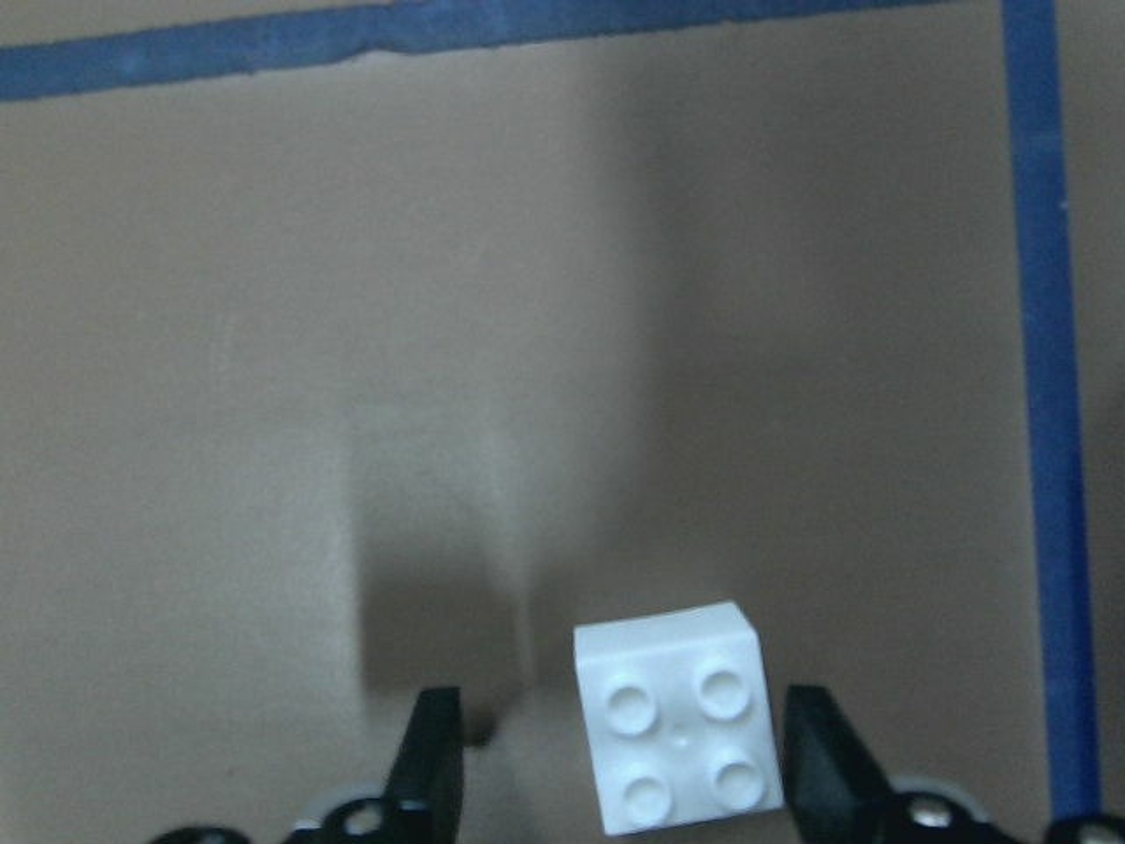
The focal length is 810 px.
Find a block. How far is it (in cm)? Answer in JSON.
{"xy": [674, 681], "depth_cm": 14.9}
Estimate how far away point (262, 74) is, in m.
0.161
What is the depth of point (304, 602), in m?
0.170
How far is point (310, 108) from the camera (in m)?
0.161
